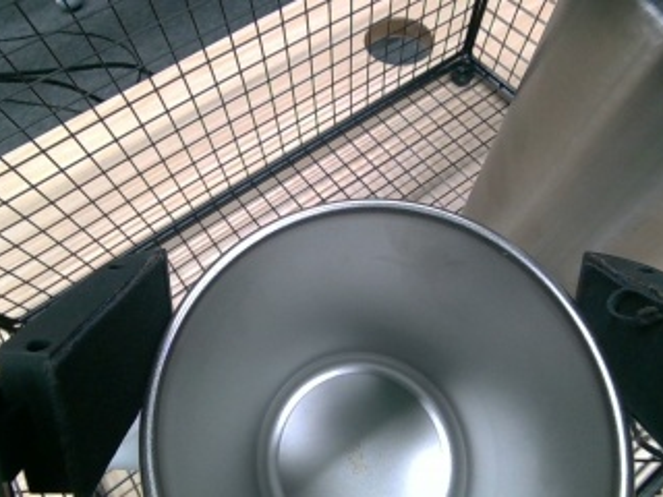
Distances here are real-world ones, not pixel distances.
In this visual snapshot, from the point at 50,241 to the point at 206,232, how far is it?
3.67 inches

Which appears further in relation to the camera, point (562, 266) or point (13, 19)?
point (13, 19)

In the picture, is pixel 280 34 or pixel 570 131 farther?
pixel 280 34

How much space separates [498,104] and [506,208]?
0.571ft

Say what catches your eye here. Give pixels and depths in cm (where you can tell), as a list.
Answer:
- tumbler [610, 135]: 9.6 cm
- tabletop [398, 40]: 32.3 cm
- basket wall [102, 154]

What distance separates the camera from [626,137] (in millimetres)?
92

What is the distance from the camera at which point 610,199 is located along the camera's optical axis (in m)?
0.11

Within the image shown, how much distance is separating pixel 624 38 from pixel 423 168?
0.617ft

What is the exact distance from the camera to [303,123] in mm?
288

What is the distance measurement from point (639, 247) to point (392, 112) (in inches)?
7.98

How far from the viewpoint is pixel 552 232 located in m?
0.13

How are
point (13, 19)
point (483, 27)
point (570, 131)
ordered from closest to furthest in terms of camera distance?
point (570, 131) < point (483, 27) < point (13, 19)

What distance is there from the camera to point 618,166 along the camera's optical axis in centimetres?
9.8

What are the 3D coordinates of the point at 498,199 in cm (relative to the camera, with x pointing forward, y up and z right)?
(14.9, 1.6, 5.5)

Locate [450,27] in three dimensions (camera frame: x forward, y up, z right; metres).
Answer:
(0.301, 0.149, 0.080)

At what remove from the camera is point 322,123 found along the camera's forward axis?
0.28 meters

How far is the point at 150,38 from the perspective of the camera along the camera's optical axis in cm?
110.8

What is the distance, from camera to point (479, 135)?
28.1cm
